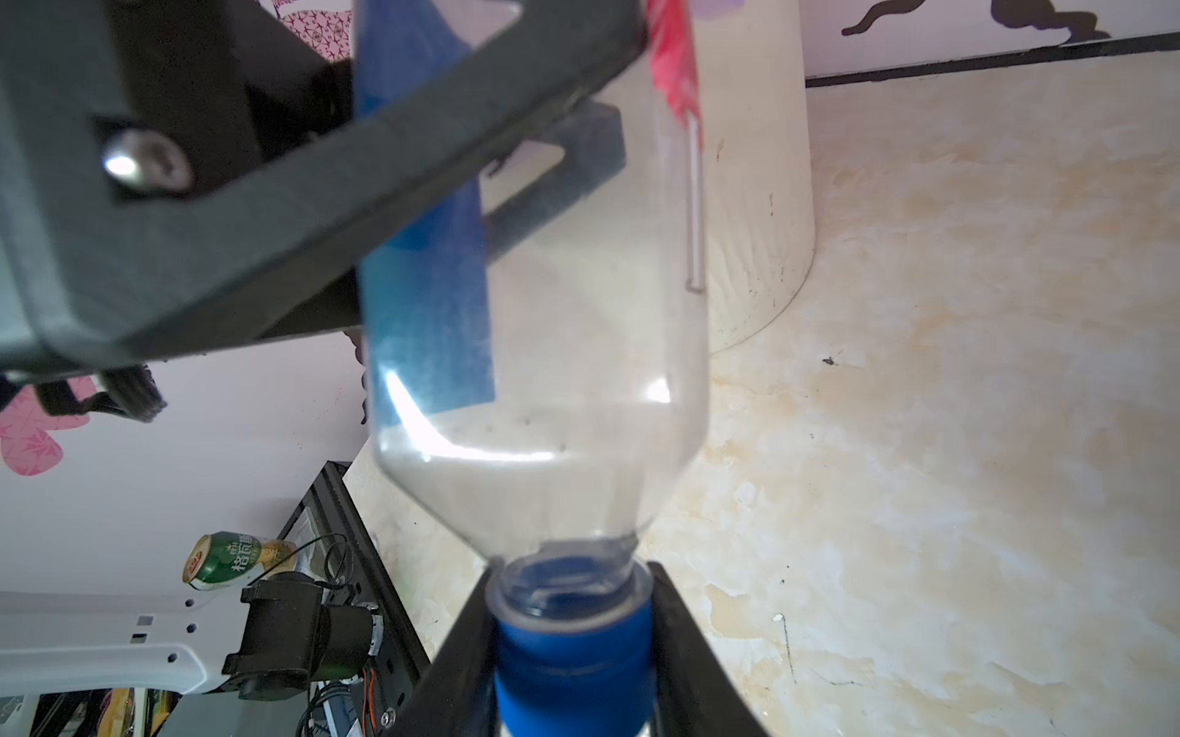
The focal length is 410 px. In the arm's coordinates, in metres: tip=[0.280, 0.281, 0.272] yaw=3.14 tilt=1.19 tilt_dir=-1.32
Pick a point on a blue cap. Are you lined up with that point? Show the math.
Blue cap: pixel (575, 684)
Where the gripper would land if it went straight down: (567, 585)
Offset right in the image ≈ 0.013 m
Offset up in the image ≈ -0.017 m
Image right, in the arm's axes = (cos(yaw), sin(yaw)) = (cos(3.14), sin(3.14)) = (-1.000, 0.002)
Image up, in the arm's axes = (-sin(yaw), cos(yaw)) = (-0.002, -1.000)
Move = offset right × image right + offset up × image up = 0.013 × (-1.000, 0.002) + (-0.017) × (-0.002, -1.000) = (-0.013, 0.017) m
New position = tip + move = (0.280, 0.281) + (-0.013, 0.017) = (0.267, 0.298) m
Length of the move = √((-0.013)² + 0.017²) = 0.021 m
Lined up (within 0.02 m)? 0.021 ≥ 0.02, so no
